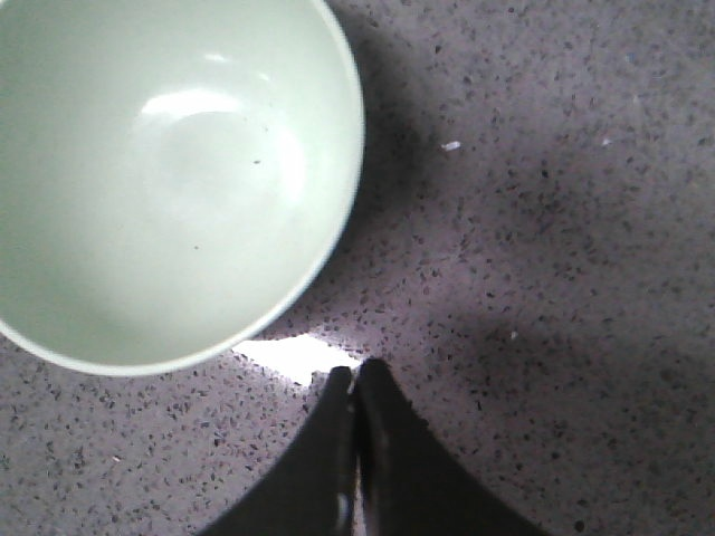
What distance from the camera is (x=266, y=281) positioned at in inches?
6.85

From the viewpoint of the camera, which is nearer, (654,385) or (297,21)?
(297,21)

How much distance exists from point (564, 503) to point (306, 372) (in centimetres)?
9.6

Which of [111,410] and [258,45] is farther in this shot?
[111,410]

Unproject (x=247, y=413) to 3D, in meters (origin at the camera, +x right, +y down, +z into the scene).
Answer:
(-0.039, 0.058, 0.201)

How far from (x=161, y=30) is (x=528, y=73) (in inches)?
5.09

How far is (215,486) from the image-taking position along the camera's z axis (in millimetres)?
200

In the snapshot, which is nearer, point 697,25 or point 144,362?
point 144,362

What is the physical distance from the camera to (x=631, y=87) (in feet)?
0.629

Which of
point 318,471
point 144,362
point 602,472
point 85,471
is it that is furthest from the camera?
point 85,471

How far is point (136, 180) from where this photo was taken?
8.05 inches

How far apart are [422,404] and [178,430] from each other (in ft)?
0.296

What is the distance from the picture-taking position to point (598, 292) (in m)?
0.187

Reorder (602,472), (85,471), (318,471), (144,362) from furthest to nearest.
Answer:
(85,471) → (602,472) → (144,362) → (318,471)

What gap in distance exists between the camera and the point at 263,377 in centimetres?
20.1

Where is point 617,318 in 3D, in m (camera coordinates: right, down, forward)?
(0.088, 0.021, 0.185)

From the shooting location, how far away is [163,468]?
203 millimetres

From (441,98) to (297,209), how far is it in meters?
0.067

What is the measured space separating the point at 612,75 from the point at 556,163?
3.6 cm

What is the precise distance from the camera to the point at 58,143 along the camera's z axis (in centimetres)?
19.3

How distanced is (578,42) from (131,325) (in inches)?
7.07

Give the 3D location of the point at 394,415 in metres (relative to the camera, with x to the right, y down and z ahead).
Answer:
(0.007, 0.026, 0.089)

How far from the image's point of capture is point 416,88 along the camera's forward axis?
203mm
